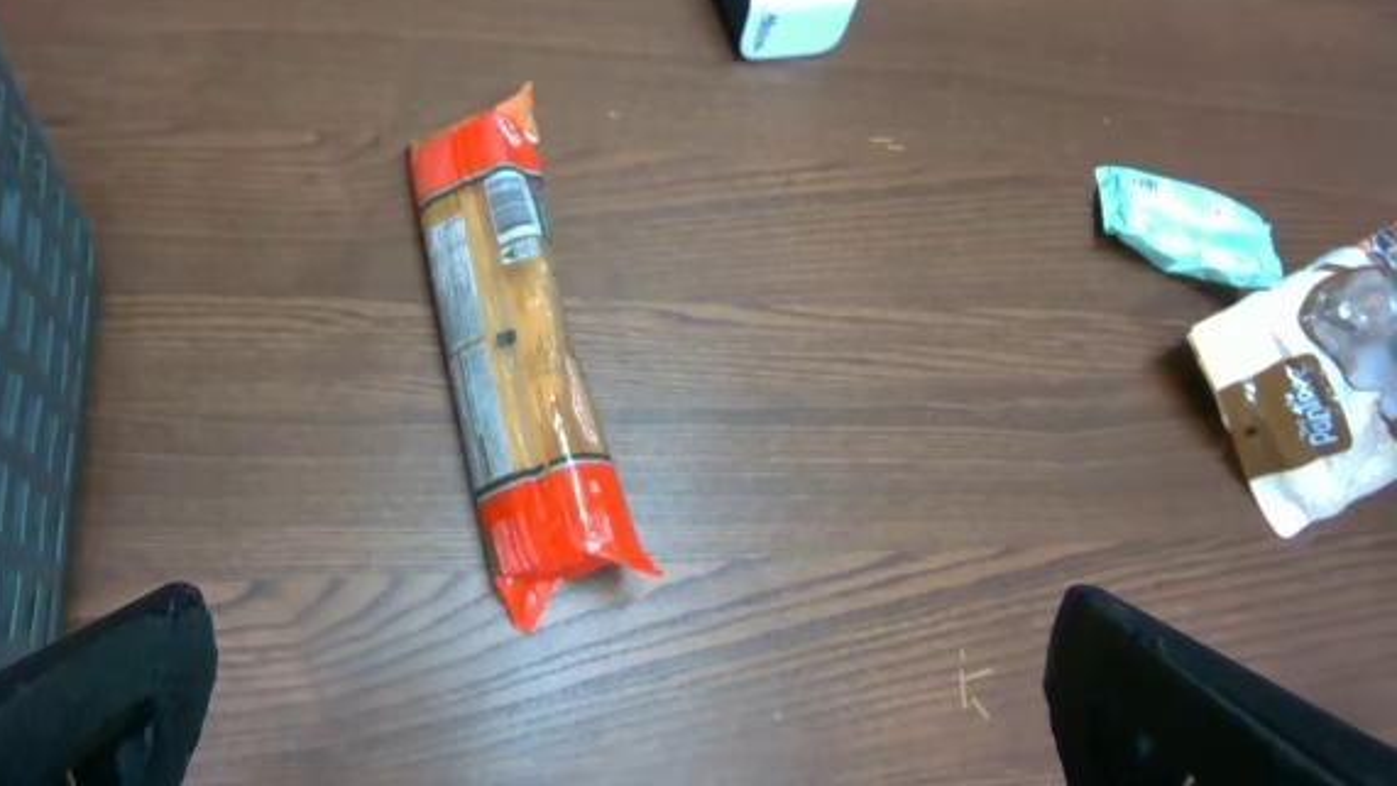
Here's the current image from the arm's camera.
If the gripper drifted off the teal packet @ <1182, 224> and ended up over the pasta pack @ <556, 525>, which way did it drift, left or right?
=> left
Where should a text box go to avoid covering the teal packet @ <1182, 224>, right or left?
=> left
